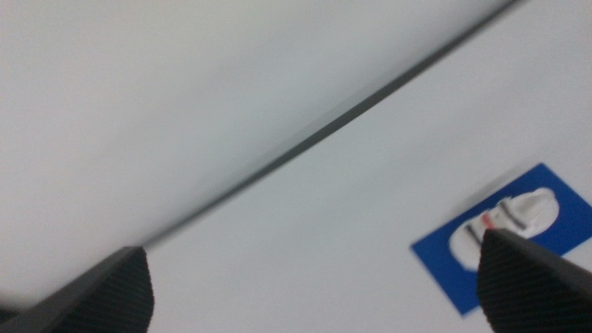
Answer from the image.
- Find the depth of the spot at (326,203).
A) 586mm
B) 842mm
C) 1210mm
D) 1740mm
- A
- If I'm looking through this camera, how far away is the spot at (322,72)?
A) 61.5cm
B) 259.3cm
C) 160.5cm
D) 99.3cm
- A
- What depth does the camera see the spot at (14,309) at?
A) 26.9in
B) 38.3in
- A
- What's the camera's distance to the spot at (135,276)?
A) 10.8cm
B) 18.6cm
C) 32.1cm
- A
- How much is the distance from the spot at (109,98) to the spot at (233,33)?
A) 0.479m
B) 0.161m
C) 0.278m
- B
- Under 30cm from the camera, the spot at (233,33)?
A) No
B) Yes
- A
